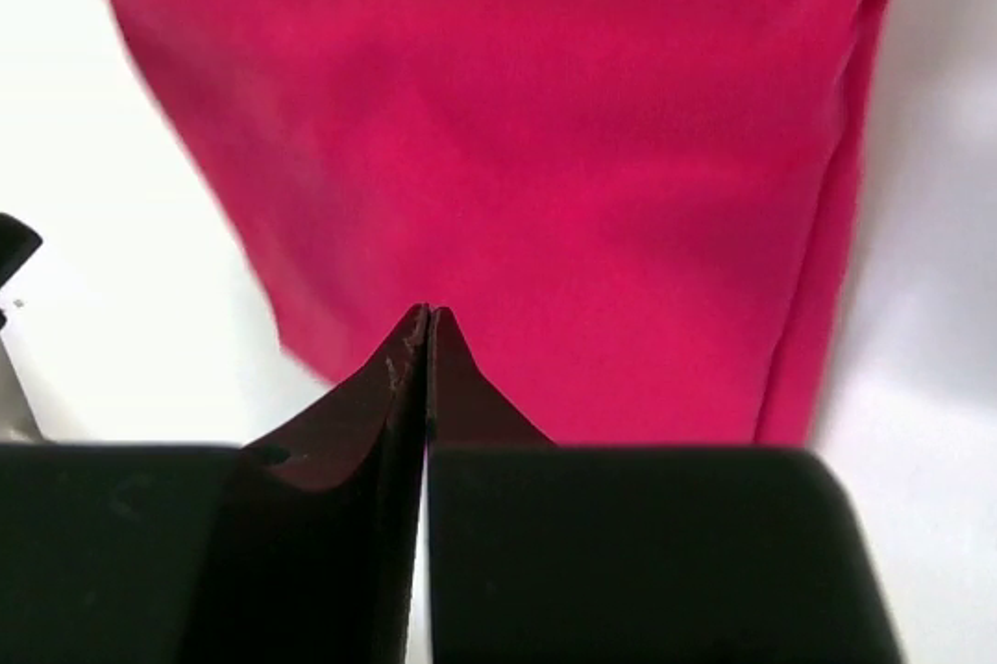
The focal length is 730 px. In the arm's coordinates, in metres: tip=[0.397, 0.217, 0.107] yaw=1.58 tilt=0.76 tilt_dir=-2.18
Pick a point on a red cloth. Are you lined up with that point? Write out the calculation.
Red cloth: pixel (555, 104)
Going straight down, the gripper lands at: (582, 216)
Error right in the image ≈ -0.007 m
Error up in the image ≈ 0.031 m
Image right, in the arm's axes = (cos(yaw), sin(yaw)) = (cos(1.58), sin(1.58)) = (-0.009, 1.000)
Image up, in the arm's axes = (-sin(yaw), cos(yaw)) = (-1.000, -0.009)
Move = error right × image right + error up × image up = -0.007 × (-0.009, 1.000) + 0.031 × (-1.000, -0.009) = (-0.031, -0.007) m
New position = tip + move = (0.397, 0.217) + (-0.031, -0.007) = (0.366, 0.210) m
Length of the move = √((-0.031)² + (-0.007)²) = 0.032 m
Lined up (within 0.02 m)? 0.032 ≥ 0.02, so no
